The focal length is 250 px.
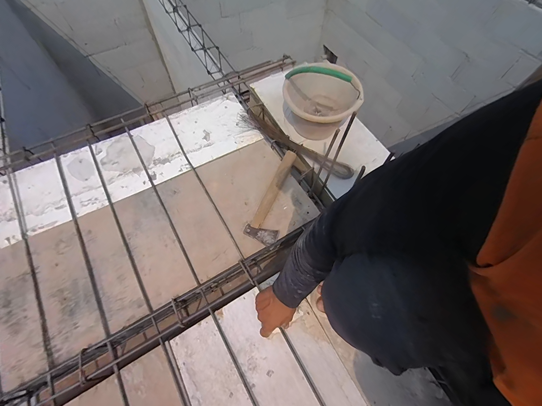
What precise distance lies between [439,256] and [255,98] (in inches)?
37.78

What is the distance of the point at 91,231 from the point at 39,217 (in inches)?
6.61

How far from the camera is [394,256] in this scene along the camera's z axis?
9.60 inches

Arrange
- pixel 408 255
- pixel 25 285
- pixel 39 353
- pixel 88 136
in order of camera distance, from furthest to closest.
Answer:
pixel 88 136 → pixel 25 285 → pixel 39 353 → pixel 408 255

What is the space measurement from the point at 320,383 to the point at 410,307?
485mm

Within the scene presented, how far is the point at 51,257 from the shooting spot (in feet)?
2.195

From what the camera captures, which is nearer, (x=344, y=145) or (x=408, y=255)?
(x=408, y=255)

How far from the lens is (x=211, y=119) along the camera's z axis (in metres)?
0.926

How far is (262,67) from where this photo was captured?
104.3 cm

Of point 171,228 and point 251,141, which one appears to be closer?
point 171,228

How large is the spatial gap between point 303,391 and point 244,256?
1.125ft

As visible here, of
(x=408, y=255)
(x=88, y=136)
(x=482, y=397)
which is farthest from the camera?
(x=88, y=136)

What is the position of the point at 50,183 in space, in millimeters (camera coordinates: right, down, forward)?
(-692, -61, 775)

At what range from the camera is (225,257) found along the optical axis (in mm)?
688

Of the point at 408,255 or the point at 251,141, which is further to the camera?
the point at 251,141

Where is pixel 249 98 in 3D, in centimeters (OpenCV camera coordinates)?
(-9.7, -46.5, 110.1)

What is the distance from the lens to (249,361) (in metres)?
0.588

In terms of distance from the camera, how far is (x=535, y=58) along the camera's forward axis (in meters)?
1.545

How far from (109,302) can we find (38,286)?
7.50 inches

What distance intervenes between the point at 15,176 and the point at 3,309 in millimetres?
417

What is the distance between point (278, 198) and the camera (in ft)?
2.543

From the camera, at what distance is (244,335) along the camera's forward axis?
0.608 metres

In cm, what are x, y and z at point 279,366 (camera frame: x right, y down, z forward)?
(2.0, 38.9, 58.9)
